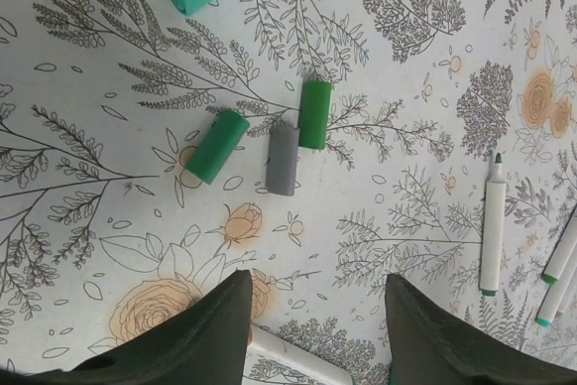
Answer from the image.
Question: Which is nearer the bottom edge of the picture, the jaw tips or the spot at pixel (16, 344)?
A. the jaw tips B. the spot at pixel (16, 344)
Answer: B

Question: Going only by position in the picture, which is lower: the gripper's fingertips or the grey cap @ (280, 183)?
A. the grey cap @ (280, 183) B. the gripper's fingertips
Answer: B

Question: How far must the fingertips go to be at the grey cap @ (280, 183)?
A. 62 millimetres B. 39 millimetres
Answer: A

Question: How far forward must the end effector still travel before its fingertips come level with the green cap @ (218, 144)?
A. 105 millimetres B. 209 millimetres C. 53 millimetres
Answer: C

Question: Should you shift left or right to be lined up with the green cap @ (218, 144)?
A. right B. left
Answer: B

